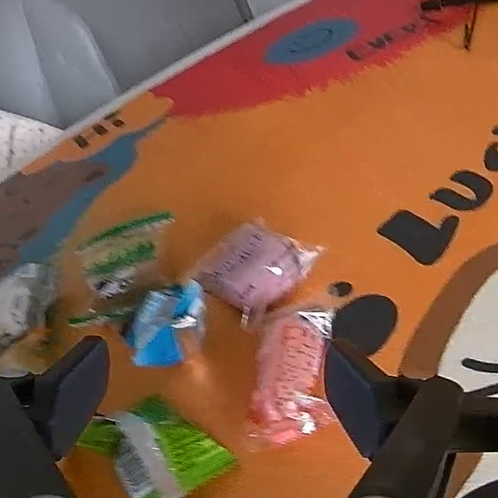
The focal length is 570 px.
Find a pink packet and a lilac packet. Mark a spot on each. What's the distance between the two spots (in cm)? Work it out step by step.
Pink packet: pixel (288, 375), depth ≈ 20.4 cm
Lilac packet: pixel (253, 269), depth ≈ 25.5 cm
Offset across the image ≈ 3.6 cm
Depth offset = 25.5 − 20.4 = 5.1 cm
Distance = √(offset across the image² + depth offset²) = √(3.6² + 5.1²) = 6.2 cm
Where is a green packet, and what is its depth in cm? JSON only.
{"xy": [164, 450], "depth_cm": 19.8}
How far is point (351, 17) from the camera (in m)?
0.512
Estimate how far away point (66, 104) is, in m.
1.073
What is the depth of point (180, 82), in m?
0.550
